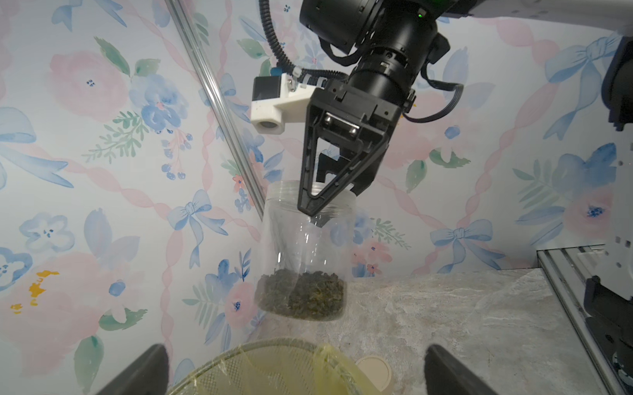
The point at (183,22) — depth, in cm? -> Around 73.2 centimetres.
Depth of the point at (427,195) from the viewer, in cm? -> Around 69.1 centimetres.
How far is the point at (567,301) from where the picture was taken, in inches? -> Around 20.3 inches.
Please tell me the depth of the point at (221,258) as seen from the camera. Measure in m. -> Around 0.734 metres.
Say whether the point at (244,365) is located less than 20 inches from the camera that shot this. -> Yes.
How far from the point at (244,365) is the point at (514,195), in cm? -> Around 65.5 centimetres.
